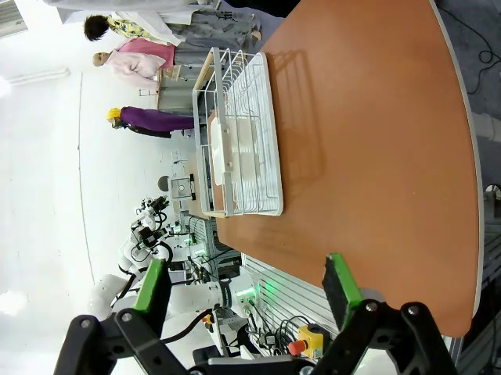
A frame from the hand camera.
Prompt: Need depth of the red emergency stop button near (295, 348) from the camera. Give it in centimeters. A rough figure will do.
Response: Estimated at 69 centimetres.

